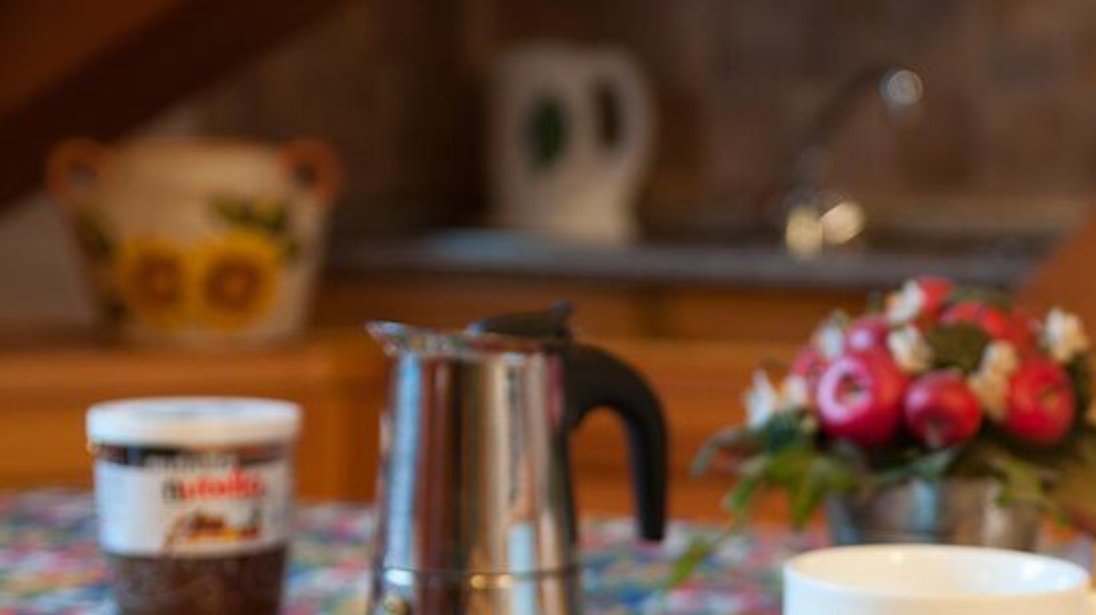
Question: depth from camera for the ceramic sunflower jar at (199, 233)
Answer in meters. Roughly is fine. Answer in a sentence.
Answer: By my estimate, the ceramic sunflower jar at (199, 233) is 2.1 metres from the camera.

